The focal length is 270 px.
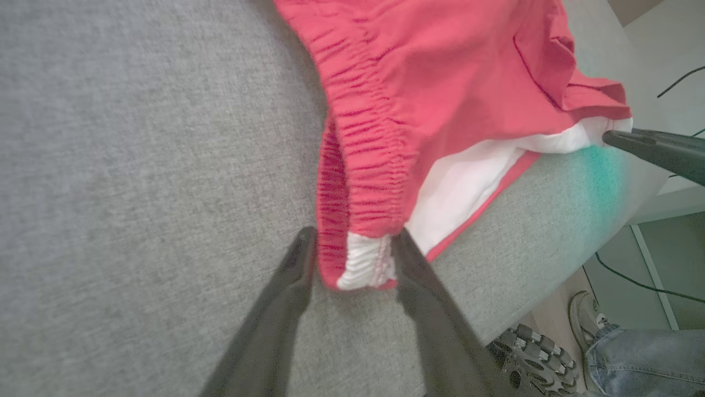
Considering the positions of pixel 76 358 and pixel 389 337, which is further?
pixel 389 337

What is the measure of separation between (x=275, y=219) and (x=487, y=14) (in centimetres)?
11.6

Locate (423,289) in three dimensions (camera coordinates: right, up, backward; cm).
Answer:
(2.0, -2.2, -7.6)

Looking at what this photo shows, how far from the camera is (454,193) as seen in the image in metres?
0.140

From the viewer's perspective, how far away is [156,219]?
88 millimetres

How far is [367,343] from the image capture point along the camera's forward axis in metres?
0.118

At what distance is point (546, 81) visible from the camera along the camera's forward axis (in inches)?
7.64

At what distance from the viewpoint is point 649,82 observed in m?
0.405

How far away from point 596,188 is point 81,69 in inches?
13.59

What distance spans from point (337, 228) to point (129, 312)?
74 mm

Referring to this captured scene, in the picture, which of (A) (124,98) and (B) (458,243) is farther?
(B) (458,243)

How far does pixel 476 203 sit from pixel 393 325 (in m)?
0.077

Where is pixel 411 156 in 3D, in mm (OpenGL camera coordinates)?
(21, 19, -94)

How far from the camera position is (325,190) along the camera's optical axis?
11.0 centimetres

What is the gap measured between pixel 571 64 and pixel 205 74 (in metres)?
0.227

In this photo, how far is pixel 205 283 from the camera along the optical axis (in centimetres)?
9.2

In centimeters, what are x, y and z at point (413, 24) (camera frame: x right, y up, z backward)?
(2.2, 6.8, -9.6)

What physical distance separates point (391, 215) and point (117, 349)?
9.6cm

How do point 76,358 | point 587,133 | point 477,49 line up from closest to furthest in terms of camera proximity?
point 76,358, point 477,49, point 587,133

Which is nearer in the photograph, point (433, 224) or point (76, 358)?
point (76, 358)

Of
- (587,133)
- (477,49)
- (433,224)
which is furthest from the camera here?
(587,133)

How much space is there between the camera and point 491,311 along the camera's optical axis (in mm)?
157

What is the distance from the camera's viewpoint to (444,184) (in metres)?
0.139
